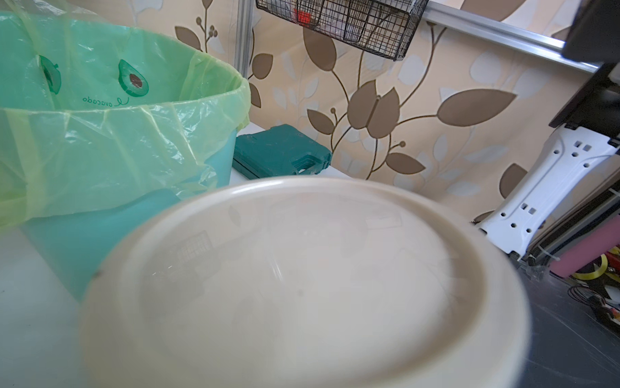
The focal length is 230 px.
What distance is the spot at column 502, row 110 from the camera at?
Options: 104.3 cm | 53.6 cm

53.6 cm

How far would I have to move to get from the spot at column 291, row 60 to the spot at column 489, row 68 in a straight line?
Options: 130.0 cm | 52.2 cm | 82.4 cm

52.2 cm

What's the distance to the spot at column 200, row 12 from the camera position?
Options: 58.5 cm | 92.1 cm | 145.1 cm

58.5 cm

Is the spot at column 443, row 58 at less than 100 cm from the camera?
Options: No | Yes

Yes

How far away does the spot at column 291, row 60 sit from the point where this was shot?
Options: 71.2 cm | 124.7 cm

71.2 cm

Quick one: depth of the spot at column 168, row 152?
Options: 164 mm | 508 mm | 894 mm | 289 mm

164 mm

